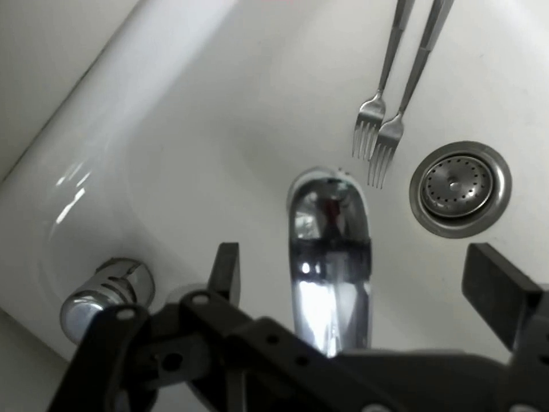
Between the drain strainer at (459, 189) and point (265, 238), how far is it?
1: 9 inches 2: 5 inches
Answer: 1
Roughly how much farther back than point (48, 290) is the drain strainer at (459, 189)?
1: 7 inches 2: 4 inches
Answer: 1
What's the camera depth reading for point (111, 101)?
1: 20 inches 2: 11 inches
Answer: 2
